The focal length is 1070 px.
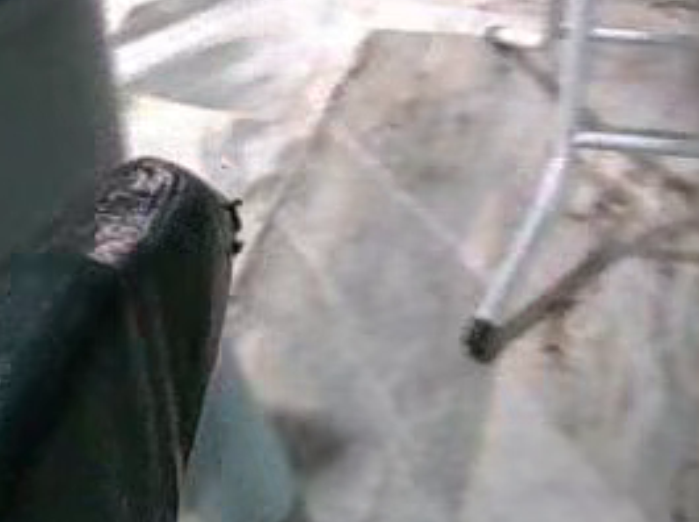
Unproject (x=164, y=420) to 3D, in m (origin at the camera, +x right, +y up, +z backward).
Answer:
(-0.014, -0.012, -0.087)

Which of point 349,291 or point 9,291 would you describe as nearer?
point 9,291

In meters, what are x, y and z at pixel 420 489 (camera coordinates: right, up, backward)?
(0.068, -0.212, -1.010)

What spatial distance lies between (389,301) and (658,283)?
0.30 meters

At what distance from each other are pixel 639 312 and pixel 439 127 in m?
0.40

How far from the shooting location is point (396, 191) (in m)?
1.31

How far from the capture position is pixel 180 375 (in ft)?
0.29

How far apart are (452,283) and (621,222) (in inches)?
8.72

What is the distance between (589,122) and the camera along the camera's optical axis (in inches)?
54.45

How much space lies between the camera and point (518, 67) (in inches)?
58.53

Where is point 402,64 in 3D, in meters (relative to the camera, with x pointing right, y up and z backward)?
(0.076, 0.277, -1.508)

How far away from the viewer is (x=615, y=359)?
1097 mm

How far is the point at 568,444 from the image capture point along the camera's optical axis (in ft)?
3.38

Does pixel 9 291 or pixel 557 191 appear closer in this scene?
pixel 9 291

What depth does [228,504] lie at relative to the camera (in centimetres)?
96.0

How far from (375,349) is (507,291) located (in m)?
0.15

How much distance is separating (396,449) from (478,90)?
594 mm

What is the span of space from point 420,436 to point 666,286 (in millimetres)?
336

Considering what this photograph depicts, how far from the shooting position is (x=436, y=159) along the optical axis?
1.35m

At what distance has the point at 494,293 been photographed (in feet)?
3.66
